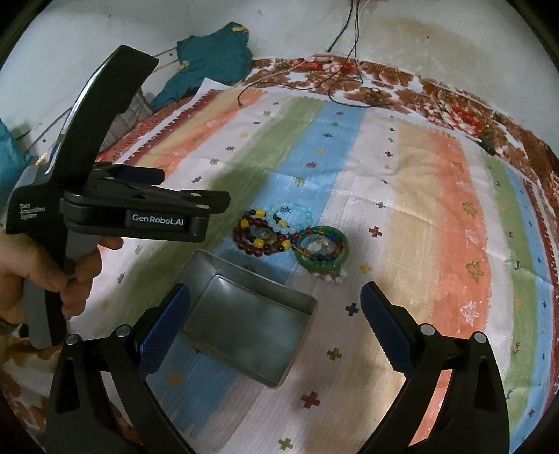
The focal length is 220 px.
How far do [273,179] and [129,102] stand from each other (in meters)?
0.307

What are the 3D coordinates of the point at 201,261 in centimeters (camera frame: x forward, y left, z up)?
(23.4, 8.9, -3.8)

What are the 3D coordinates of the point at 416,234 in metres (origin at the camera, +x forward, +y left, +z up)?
(0.278, -0.208, -0.010)

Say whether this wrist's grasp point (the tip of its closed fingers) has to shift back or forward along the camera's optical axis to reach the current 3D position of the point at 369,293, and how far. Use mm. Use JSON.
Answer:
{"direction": "back", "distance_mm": 25}

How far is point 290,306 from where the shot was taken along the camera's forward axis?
9.16 inches

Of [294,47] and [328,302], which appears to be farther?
[294,47]

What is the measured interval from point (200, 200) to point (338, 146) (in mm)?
377

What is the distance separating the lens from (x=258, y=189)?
14.34 inches

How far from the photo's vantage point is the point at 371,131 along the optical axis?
45.4 cm

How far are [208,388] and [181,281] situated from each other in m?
0.130

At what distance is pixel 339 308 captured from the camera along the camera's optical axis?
235mm

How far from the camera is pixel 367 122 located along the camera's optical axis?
47.9cm

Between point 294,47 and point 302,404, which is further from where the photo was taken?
point 294,47

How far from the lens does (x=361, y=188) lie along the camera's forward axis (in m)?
0.342

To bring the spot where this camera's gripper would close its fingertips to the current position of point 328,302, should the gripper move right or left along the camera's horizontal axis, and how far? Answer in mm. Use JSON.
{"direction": "right", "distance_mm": 59}

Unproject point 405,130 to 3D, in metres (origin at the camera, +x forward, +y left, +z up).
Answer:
(0.455, -0.333, 0.259)

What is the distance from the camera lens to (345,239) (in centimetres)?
28.3

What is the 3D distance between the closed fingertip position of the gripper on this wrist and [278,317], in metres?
0.124

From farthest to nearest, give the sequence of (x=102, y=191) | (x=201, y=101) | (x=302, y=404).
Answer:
1. (x=201, y=101)
2. (x=302, y=404)
3. (x=102, y=191)

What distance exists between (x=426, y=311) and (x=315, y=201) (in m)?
0.235

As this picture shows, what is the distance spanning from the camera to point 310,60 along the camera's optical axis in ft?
2.398

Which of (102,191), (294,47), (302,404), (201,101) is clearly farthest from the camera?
(294,47)

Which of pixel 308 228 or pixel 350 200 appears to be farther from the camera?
pixel 350 200

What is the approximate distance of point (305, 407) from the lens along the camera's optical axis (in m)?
0.164

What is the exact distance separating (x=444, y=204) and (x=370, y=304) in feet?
1.101

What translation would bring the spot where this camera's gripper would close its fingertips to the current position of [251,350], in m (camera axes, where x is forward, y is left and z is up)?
(0.087, 0.032, -0.103)

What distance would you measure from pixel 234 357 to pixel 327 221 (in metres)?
0.225
